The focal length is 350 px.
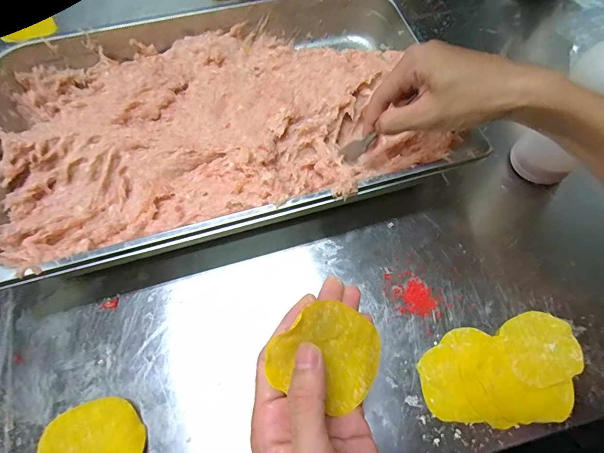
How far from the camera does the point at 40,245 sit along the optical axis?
0.352m

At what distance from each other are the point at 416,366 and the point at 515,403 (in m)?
0.095

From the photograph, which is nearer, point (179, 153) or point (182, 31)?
point (179, 153)

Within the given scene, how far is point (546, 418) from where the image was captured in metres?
0.298

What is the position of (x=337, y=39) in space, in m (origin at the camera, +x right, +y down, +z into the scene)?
(0.056, -0.282, 0.550)

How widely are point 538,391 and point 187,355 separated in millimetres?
342

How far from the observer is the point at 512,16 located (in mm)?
655

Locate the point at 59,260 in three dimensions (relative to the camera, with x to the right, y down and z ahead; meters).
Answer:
(-0.215, 0.032, 0.320)

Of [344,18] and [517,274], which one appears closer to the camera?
[517,274]

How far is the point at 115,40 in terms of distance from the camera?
1.588 feet

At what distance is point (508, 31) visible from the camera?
67.8 centimetres

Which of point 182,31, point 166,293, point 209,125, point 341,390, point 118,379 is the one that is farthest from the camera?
point 182,31

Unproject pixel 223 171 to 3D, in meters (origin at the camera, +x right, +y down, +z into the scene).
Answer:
(-0.083, -0.057, 0.385)

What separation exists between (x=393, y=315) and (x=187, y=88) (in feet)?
1.219

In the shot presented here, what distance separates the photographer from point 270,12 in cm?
50.7

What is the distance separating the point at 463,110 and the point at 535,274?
8.01 inches

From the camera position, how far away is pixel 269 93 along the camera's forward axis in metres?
0.443

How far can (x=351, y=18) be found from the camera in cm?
52.9

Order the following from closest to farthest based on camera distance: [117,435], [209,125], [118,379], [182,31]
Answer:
[117,435] → [118,379] → [209,125] → [182,31]

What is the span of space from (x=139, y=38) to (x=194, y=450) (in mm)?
497

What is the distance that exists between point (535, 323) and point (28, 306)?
53.0 cm

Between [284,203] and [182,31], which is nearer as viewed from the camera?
[284,203]

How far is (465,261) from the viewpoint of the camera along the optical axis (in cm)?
37.5
